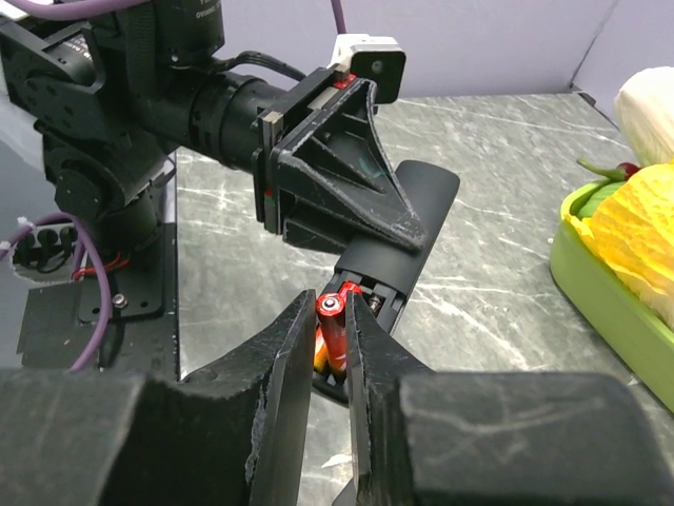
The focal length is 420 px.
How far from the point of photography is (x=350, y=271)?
197 millimetres

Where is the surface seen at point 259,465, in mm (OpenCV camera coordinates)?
(-13, 33, 63)

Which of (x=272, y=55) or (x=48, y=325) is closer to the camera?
(x=48, y=325)

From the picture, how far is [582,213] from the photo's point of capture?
43.6 centimetres

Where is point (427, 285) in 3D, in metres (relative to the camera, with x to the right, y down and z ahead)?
(0.087, 0.037, 0.439)

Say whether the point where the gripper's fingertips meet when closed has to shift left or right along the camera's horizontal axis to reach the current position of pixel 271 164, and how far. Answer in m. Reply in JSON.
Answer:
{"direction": "left", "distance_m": 0.032}

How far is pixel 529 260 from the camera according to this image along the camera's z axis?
1.572 ft

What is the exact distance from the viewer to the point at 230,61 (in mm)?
247

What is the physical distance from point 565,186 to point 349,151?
1.517 ft

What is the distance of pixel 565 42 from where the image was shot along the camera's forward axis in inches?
28.91

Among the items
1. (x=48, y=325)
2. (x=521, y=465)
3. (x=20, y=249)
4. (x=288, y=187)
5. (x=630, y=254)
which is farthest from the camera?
(x=20, y=249)

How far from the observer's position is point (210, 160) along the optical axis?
1.718 feet

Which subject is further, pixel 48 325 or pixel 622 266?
pixel 48 325

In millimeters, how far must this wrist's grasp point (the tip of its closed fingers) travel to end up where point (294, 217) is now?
94

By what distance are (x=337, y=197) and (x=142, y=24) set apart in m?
0.139

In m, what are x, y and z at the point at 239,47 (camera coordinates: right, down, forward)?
(-0.151, -0.291, 0.591)

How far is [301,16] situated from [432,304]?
0.443 metres

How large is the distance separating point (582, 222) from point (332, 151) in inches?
11.22

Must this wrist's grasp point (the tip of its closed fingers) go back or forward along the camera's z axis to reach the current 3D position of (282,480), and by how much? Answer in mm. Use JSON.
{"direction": "back", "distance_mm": 72}

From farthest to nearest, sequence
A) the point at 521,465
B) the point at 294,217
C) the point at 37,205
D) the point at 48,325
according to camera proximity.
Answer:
the point at 37,205, the point at 48,325, the point at 294,217, the point at 521,465

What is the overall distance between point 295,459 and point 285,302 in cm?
31.4

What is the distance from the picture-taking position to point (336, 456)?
1.056ft

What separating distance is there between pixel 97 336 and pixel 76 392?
1.145 feet

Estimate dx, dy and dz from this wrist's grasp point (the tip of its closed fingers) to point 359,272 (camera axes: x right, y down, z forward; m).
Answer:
(0.012, -0.008, 0.046)

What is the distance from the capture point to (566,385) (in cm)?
3.3

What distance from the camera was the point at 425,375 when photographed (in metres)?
0.034

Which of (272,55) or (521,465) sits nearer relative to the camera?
(521,465)
